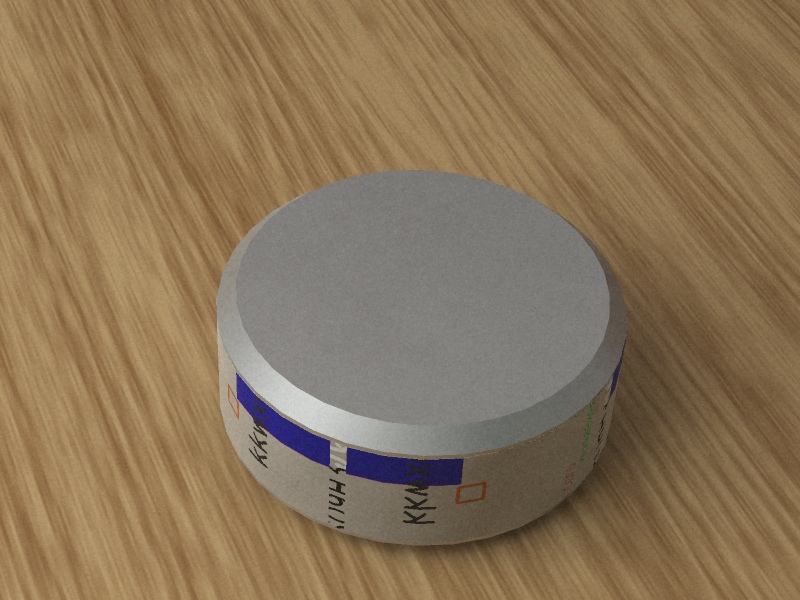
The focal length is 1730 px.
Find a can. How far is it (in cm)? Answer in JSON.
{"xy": [418, 356], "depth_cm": 34.1}
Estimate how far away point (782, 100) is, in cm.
46.8
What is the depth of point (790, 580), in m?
0.349
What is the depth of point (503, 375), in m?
0.339
